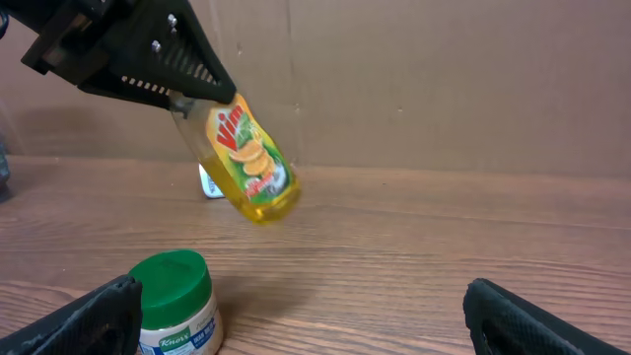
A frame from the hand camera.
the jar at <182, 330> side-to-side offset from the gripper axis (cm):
left 10.0
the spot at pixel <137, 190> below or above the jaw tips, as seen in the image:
above
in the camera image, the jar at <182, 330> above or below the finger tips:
below
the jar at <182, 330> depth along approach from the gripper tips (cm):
9.9
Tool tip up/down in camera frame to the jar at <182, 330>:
down
